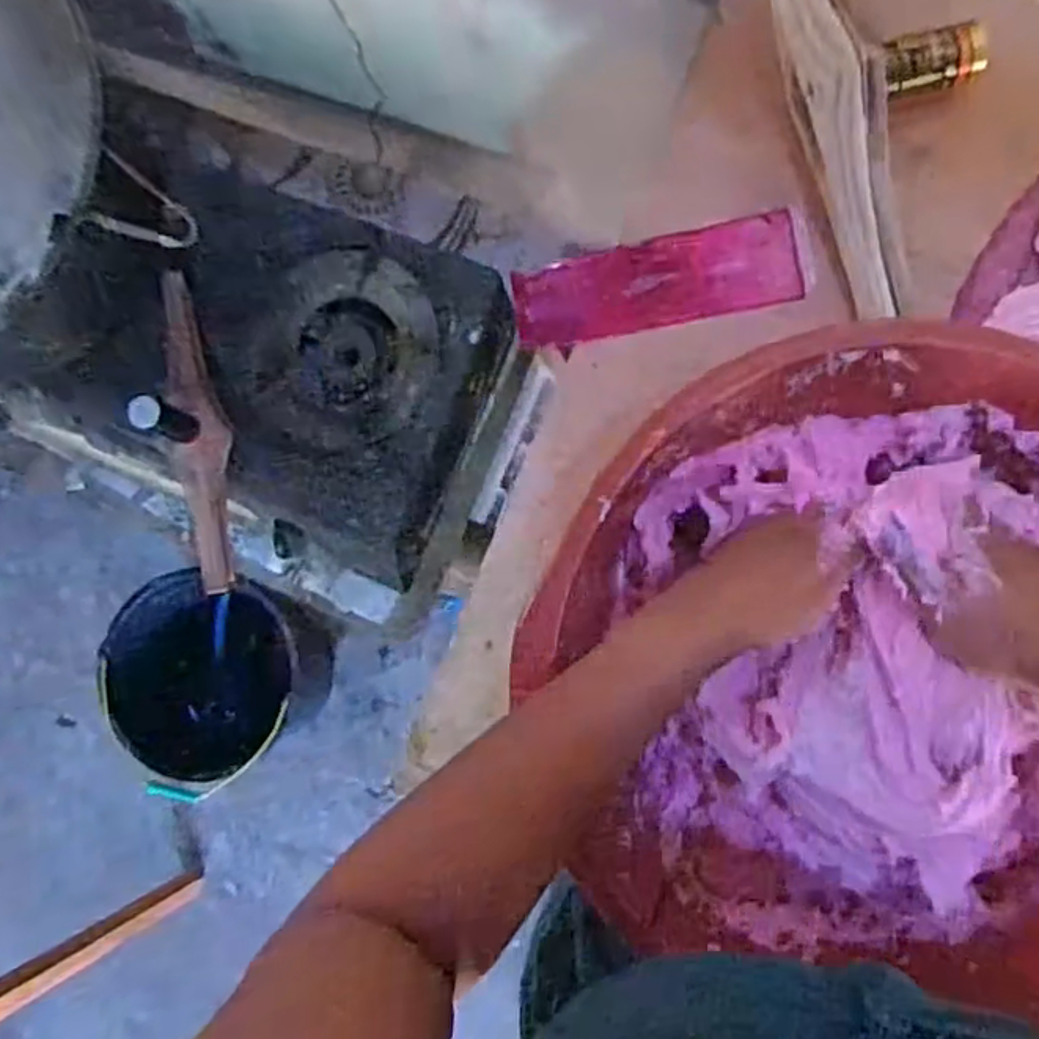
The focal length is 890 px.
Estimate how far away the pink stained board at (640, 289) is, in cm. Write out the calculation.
Opposite edges: (515, 313), (803, 253)
Actual span ≈ 19.8 cm
Apparent span = √((803 − 515)² + (313 − 253)²) = 294 px
Depth = focal length × actual span ÷ apparent span = 890 × 19.8 ÷ 294 = 59.9 cm
